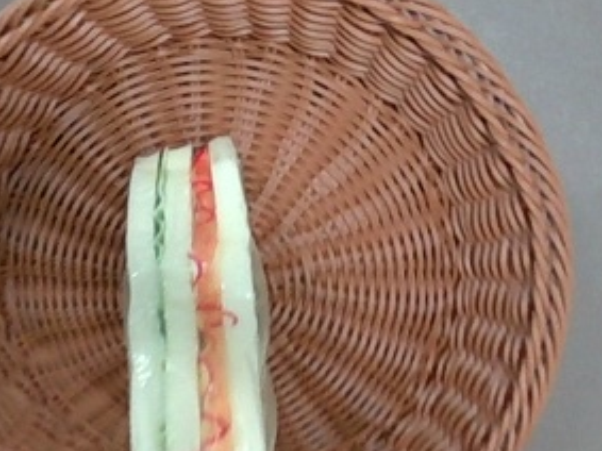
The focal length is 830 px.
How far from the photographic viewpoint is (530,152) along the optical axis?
0.336 meters

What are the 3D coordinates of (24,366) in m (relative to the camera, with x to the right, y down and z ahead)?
(-0.136, 0.069, 0.391)

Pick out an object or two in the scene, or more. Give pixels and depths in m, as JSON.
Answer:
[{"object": "sandwich", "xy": [198, 337], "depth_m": 0.303}, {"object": "reddish-brown wicker basket", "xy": [439, 130], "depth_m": 0.365}]

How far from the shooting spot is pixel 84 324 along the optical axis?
1.262ft

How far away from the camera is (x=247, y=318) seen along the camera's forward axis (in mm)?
309

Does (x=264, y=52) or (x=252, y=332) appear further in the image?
(x=264, y=52)

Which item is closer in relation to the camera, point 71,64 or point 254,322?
point 254,322

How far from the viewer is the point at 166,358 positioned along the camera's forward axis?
0.982ft

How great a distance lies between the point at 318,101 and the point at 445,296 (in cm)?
10.9

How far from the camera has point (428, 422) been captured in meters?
0.388

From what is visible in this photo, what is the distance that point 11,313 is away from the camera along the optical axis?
38.6cm

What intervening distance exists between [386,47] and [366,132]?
1.69 inches

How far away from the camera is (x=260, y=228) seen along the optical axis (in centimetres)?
37.6

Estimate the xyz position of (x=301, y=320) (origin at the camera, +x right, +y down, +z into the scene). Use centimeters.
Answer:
(-0.1, 4.5, 38.7)

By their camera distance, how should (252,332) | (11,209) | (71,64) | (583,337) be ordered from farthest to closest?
(583,337), (11,209), (71,64), (252,332)

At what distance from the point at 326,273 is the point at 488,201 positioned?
0.257ft

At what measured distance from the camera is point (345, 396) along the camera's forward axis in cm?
39.5

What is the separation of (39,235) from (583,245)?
256 millimetres
